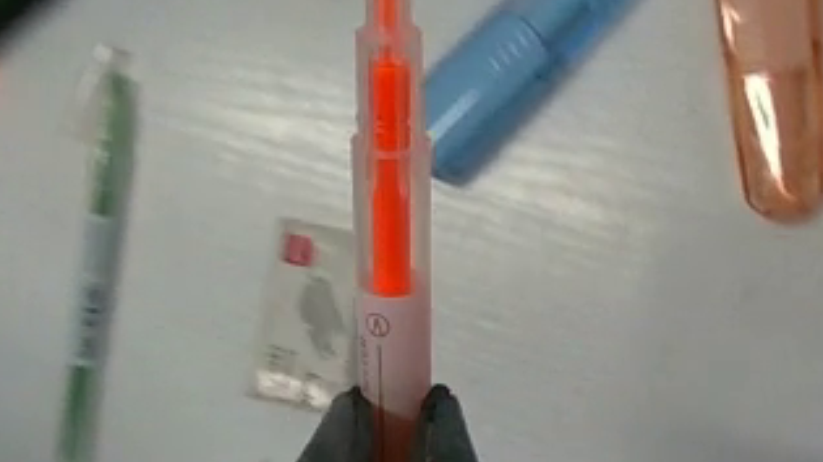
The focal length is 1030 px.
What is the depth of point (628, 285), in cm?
28.1
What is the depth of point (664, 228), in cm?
27.8
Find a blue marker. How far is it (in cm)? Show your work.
Pixel: (500, 74)
Edges: (491, 14), (561, 80)
Size in pixels = √((561 - 491)² + (80 - 14)²) = 96 px
True size ≈ 2.6 cm
Distance = focal length · true size / size in pixels = 1030 · 2.6 / 96 = 27.9 cm
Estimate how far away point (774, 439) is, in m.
0.269
